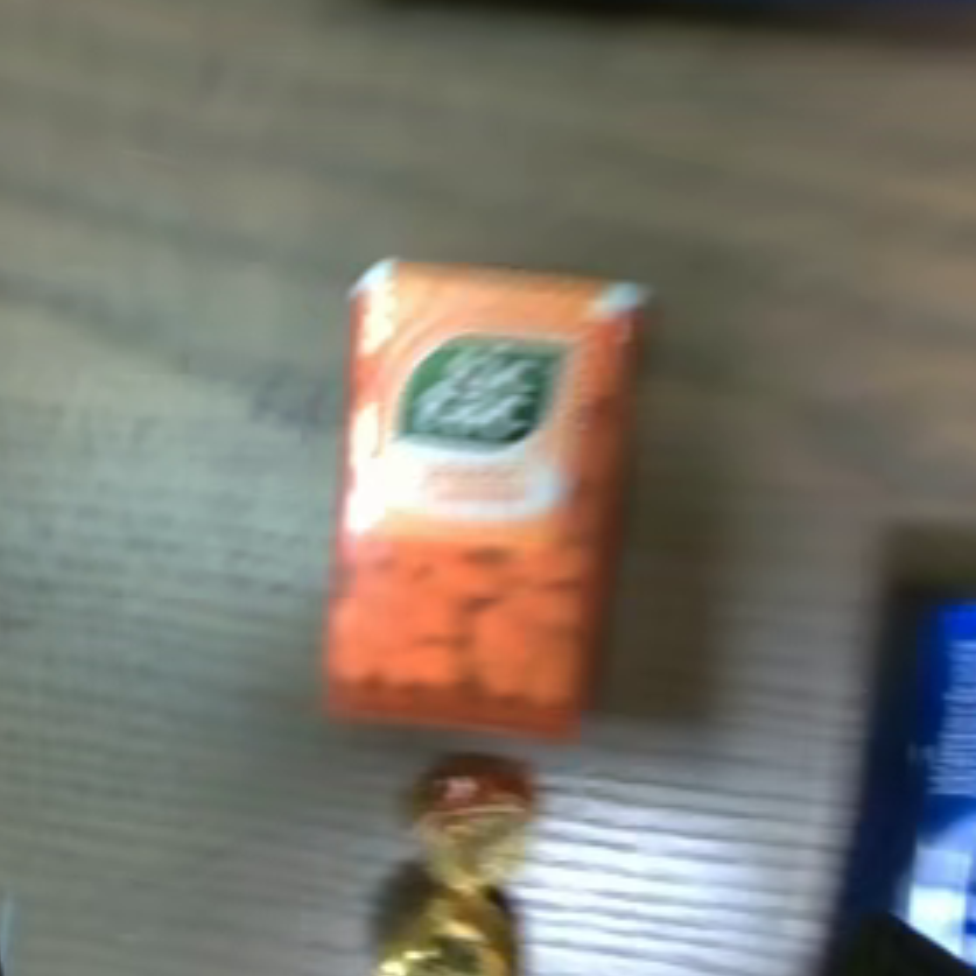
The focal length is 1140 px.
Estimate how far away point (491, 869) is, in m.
0.178
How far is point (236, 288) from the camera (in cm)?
17.5
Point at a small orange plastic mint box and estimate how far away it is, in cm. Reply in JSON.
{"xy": [494, 348], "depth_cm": 15.5}
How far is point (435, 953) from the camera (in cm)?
17.7
